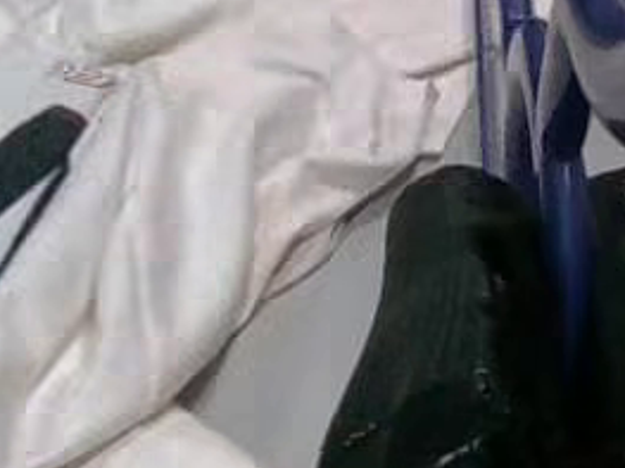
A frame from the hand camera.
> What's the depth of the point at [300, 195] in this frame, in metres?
About 0.40 metres
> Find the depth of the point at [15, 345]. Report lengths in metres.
About 0.31 metres
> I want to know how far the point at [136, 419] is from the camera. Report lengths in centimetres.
About 30 centimetres
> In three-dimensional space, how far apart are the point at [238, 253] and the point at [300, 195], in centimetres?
About 5 centimetres
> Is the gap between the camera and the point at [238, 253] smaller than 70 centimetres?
Yep
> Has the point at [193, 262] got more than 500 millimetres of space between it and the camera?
Nope
